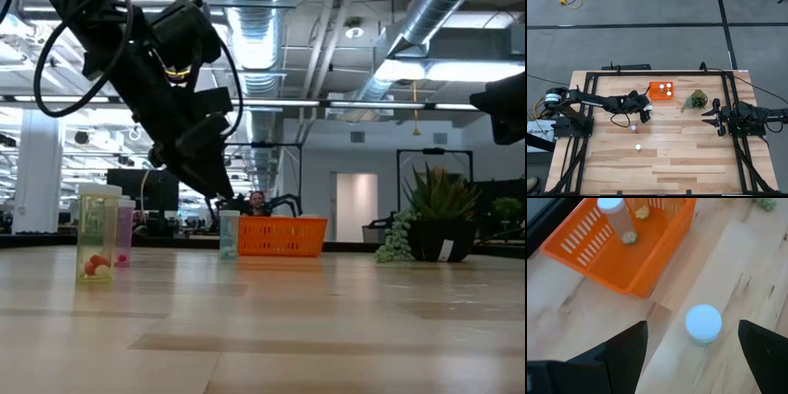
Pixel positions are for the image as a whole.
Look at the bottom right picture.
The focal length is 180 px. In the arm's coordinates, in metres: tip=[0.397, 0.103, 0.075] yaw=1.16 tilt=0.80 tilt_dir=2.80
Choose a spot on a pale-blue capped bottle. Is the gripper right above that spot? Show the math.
Pale-blue capped bottle: pixel (703, 324)
Going straight down, the gripper lands at: (695, 334)
Gap right in the image ~ 0.006 m
Gap up in the image ~ 0.007 m
Image right, in the arm's axes = (cos(yaw), sin(yaw)) = (cos(1.16), sin(1.16)) = (0.399, 0.917)
Image up, in the arm's axes = (-sin(yaw), cos(yaw)) = (-0.917, 0.399)
Move = gap right * image right + gap up * image up = 0.006 * (0.399, 0.917) + 0.007 * (-0.917, 0.399) = (-0.004, 0.008) m
New position = tip + move = (0.397, 0.103) + (-0.004, 0.008) = (0.393, 0.111) m
Distance to move = sqrt((-0.004)**2 + 0.008**2) = 0.009 m
Lined up (within 0.02 m)? 0.009 < 0.02, so yes
